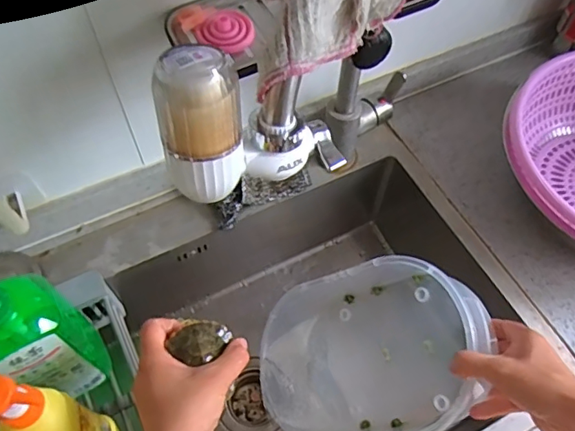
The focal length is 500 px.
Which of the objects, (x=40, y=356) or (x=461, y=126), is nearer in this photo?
(x=40, y=356)

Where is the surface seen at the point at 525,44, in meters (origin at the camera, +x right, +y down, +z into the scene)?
(0.377, -0.270, 0.802)

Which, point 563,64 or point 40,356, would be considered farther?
point 563,64

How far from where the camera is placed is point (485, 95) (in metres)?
0.766

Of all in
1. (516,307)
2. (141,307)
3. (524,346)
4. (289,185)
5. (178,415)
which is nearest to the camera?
(178,415)

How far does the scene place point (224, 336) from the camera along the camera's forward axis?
0.454m

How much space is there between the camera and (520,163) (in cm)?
59.1

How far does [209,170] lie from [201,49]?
0.081 metres

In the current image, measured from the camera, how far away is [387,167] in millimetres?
727

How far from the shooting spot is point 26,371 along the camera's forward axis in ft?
1.611

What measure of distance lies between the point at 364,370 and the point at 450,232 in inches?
8.61

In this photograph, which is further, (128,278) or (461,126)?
(128,278)

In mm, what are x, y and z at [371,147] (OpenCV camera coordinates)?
(120, -97, 722)

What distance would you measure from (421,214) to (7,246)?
540 millimetres

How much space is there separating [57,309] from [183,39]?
29.9cm

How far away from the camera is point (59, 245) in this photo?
64.0cm

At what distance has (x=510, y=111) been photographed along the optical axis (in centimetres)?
61.4

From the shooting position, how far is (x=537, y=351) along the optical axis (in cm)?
44.7

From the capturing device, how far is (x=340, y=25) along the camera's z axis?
0.377 metres

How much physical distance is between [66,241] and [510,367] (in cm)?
53.1

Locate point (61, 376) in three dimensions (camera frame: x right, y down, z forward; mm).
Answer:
(-241, 172, 533)

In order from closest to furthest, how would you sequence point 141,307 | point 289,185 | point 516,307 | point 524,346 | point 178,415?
1. point 178,415
2. point 524,346
3. point 516,307
4. point 289,185
5. point 141,307

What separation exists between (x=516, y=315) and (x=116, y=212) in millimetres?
517
